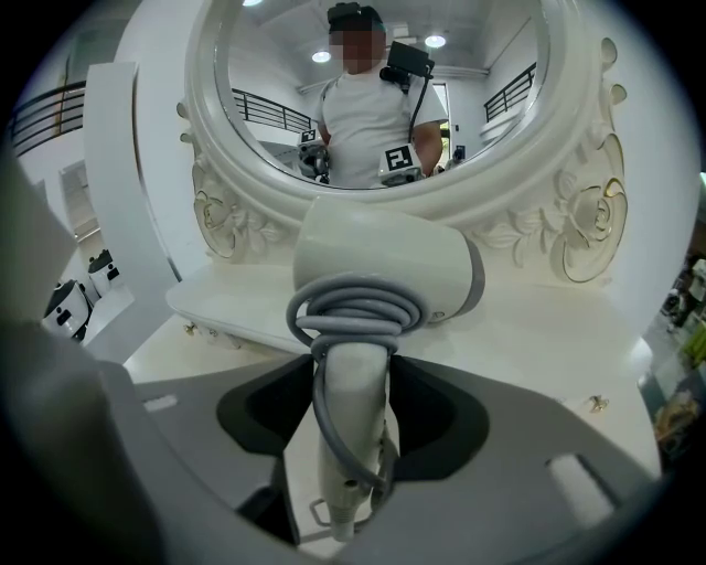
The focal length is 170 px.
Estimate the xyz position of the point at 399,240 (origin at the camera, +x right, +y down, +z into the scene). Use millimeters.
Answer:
(26, -23, 91)

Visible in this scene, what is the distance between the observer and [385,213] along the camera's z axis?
0.095 meters

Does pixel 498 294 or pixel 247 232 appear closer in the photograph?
pixel 498 294

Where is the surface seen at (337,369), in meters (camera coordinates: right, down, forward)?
(-0.009, 0.045, 0.078)

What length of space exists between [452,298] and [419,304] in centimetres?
2.7

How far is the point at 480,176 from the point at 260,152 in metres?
0.268

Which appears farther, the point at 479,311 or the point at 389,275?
the point at 479,311

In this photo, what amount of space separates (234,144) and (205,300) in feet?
0.736

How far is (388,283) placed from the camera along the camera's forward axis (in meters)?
0.085

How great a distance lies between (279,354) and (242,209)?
22.3 centimetres

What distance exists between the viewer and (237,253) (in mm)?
260

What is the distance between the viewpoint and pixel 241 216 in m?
0.220

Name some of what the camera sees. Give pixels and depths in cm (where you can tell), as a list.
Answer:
- wound cord (353, 313)
- hair dryer (381, 266): 8.9 cm

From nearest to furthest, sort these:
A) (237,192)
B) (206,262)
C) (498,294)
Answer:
(498,294) < (237,192) < (206,262)

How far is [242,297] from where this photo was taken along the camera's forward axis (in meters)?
0.192

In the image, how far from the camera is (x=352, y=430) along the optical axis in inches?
2.70

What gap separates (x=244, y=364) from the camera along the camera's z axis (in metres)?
0.205

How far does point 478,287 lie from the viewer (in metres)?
0.097
